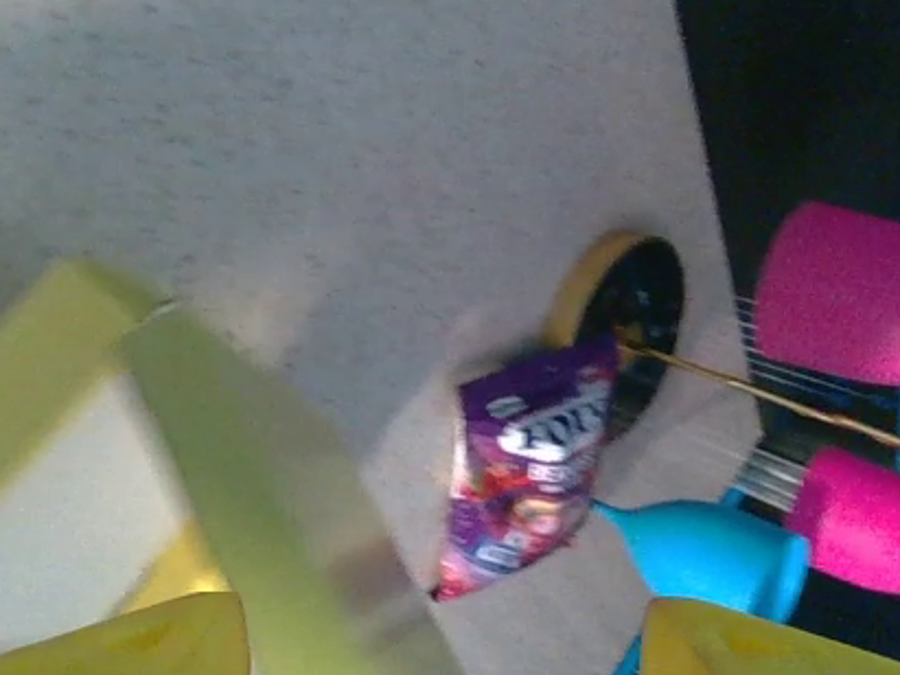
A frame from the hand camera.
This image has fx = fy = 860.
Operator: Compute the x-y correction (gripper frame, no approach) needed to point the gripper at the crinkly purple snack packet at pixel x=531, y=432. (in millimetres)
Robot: right 51 and down 213
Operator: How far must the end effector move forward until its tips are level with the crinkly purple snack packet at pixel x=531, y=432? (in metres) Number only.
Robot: 0.357
